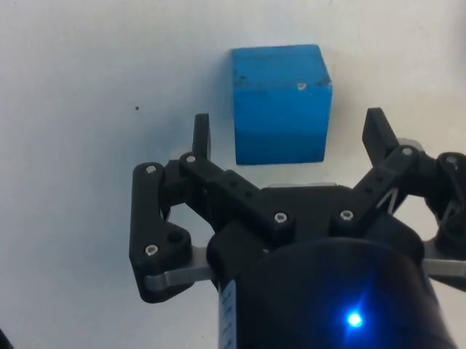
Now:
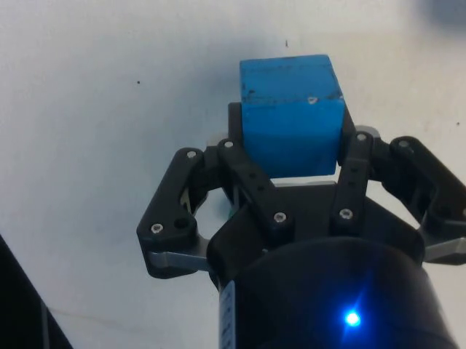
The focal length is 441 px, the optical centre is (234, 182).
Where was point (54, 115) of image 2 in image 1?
[32, 141]
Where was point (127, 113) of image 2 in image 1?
[121, 142]
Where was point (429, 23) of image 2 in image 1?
out of view
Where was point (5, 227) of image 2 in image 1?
out of view
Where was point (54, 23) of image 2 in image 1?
[37, 34]
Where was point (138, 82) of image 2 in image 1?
[137, 108]
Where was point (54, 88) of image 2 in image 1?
[34, 110]
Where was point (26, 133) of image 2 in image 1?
out of view
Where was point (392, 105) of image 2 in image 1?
[429, 144]
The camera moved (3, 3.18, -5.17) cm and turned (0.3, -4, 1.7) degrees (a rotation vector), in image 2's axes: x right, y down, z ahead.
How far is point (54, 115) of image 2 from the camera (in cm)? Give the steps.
In image 1: (32, 141)
Lens distortion: small
Corrected for the turn = (32, 141) rotated by (-0.3, 4, -1.7) degrees = (67, 150)
Shift in y = 150 - 115 = 35 px
Pixels from centre = 150 - 182 = -32 px
Depth = (focal length · move down - pixels from centre · move ahead) / shift = (441 · 3.18 - (-32) · (-5.17)) / 35 = (1402.38 - 165.44) / 35 = 1236.94 / 35 = 35.3 cm
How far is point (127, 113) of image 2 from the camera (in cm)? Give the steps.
In image 1: (121, 142)
Lens distortion: small
Corrected for the turn = (121, 142) rotated by (-0.3, 4, -1.7) degrees = (152, 148)
Shift in y = 148 - 113 = 35 px
Pixels from centre = 148 - 182 = -34 px
Depth = (focal length · move down - pixels from centre · move ahead) / shift = (441 · 3.18 - (-34) · (-5.17)) / 35 = (1402.38 - 175.78) / 35 = 1226.6 / 35 = 35.0 cm
